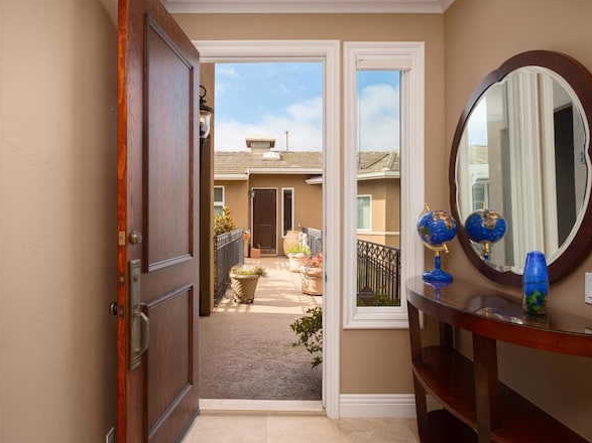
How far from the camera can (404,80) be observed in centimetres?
260

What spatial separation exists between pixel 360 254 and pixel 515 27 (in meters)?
1.56

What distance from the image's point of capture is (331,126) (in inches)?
99.5

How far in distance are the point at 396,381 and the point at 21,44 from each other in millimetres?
2670

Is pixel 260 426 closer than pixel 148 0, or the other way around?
pixel 148 0

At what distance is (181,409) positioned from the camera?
7.40ft

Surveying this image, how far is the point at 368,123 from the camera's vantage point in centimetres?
262

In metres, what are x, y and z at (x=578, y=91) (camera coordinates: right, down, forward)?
(1.08, -0.50, 1.42)

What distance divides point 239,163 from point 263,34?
33.9 ft

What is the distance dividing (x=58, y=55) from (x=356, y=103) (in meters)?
1.74

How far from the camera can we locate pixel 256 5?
99.3 inches

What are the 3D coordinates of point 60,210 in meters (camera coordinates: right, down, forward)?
(-0.91, -0.04, 1.46)

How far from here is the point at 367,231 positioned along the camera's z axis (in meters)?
2.64

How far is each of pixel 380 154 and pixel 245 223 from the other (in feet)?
33.8

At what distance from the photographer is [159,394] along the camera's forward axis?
1973 millimetres

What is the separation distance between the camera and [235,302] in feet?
19.7

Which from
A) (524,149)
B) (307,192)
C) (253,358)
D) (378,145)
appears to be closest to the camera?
(524,149)

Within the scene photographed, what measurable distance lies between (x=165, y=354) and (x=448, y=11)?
2.76m

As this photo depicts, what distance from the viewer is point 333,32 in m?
2.55

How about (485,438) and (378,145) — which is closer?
(485,438)

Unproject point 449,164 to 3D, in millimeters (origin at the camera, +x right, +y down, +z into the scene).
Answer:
(1006, -374, 2446)

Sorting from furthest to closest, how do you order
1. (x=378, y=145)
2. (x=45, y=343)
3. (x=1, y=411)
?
(x=378, y=145), (x=45, y=343), (x=1, y=411)

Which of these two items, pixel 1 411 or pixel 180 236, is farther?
pixel 180 236
